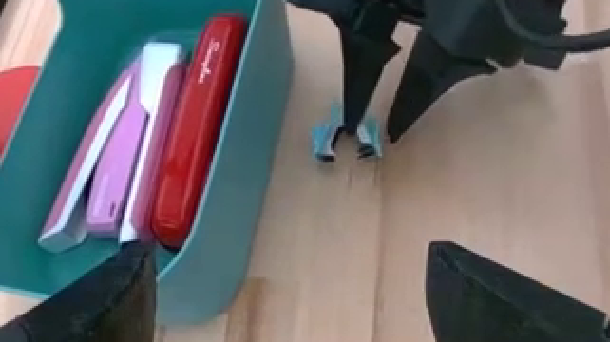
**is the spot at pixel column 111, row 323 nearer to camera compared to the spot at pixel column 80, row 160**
Yes

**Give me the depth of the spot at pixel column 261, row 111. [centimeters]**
~38.1 centimeters

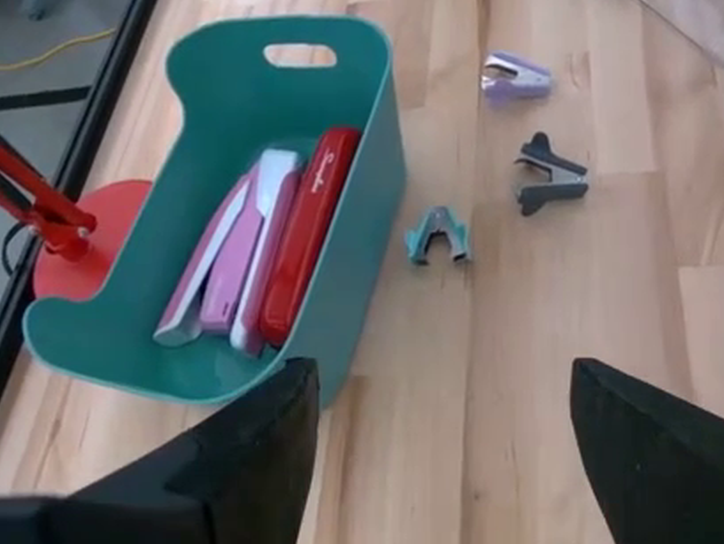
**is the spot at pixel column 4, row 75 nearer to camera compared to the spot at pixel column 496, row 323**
No

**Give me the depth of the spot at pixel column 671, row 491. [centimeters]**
~7.1 centimeters

